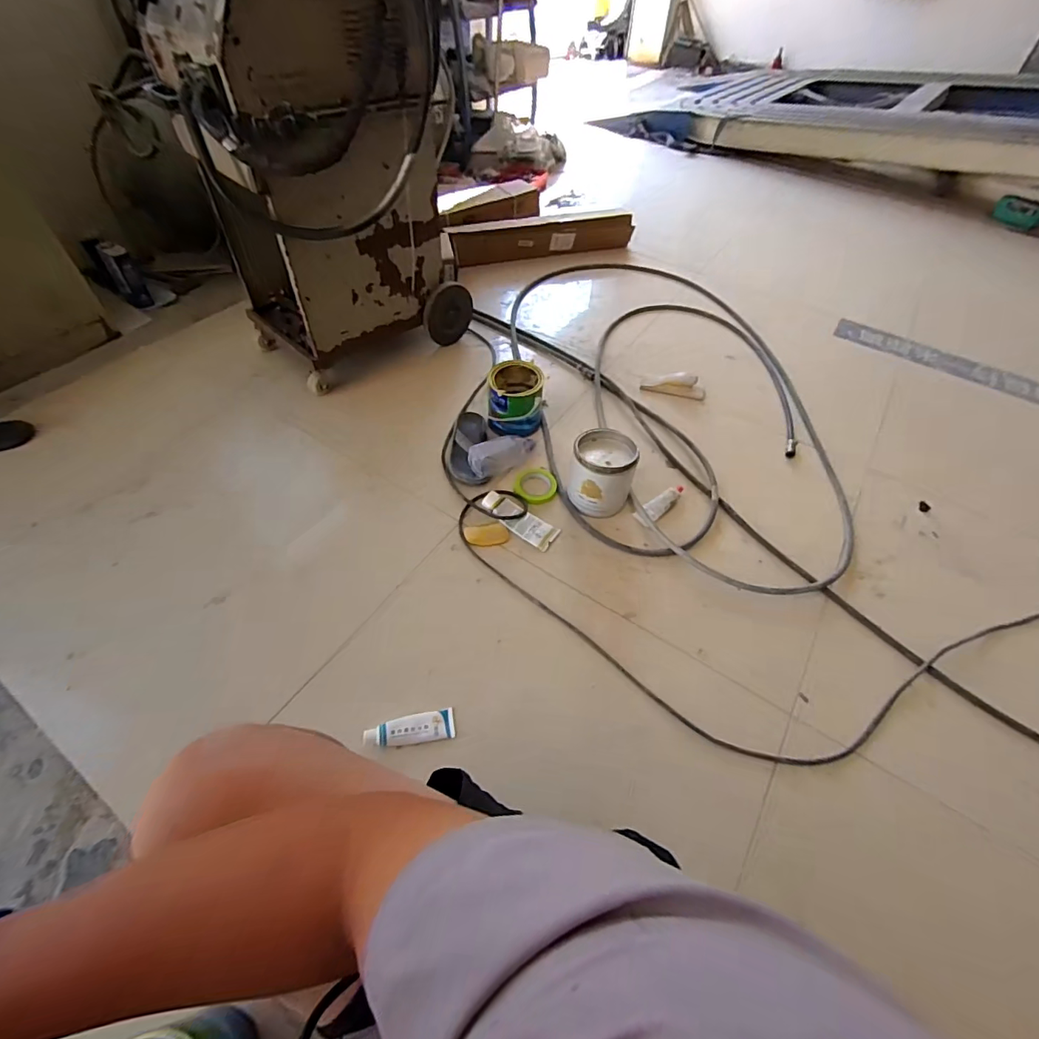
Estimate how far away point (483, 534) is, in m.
1.137
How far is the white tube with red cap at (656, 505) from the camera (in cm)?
120.6
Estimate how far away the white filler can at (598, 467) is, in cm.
117.4
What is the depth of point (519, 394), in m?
1.273
